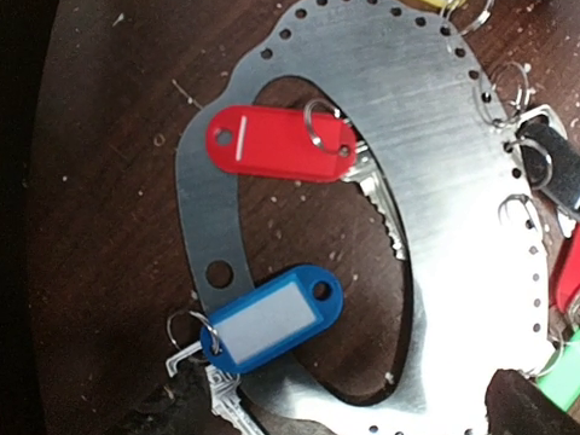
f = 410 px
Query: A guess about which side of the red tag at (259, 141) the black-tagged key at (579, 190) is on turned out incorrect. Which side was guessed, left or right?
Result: Left.
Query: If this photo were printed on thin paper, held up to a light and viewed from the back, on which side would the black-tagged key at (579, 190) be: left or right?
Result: Left.
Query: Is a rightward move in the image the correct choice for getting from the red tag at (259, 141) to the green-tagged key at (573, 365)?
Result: Yes.
